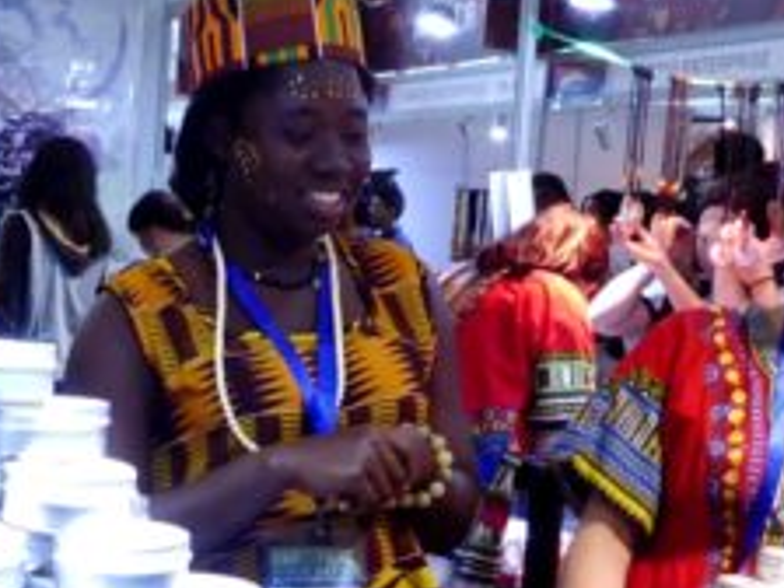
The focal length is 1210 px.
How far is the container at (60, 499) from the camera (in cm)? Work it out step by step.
Opposite edges: (3, 498), (138, 494)
Real span: about 9.3 cm
Span in the image = sqrt((138 - 3)^2 + (498 - 494)^2) = 135 px
Distance = focal length * real span / span in the image = 1210 * 9.3 / 135 = 83.4 cm
